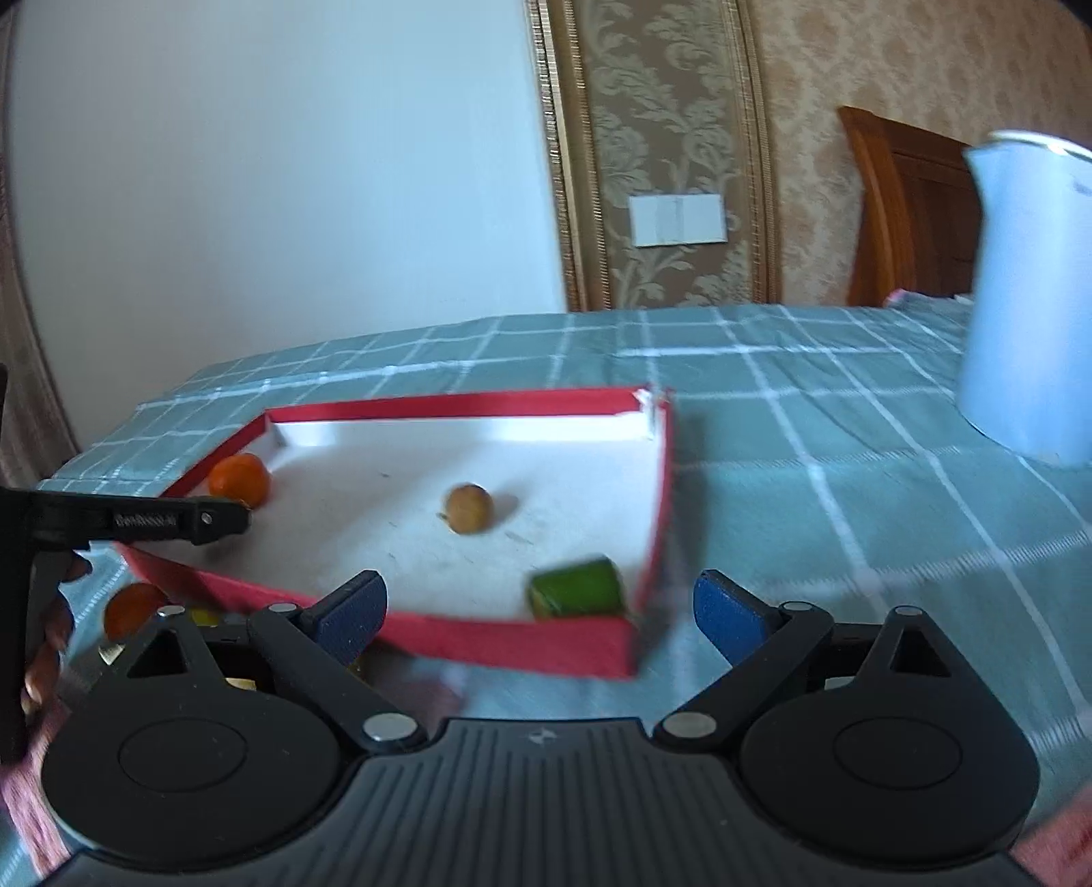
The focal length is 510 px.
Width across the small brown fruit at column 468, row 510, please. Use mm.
It measures about 24 millimeters.

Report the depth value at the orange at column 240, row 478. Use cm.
Estimated at 29.5 centimeters.

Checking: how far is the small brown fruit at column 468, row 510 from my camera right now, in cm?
That's 25.3 centimeters.

